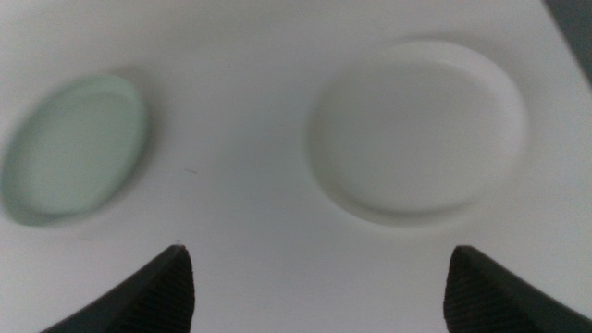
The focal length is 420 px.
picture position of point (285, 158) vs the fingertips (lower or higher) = higher
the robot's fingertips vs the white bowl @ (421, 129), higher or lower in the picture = lower
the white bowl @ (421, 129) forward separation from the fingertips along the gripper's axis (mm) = 262
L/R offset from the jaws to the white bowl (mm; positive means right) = 104
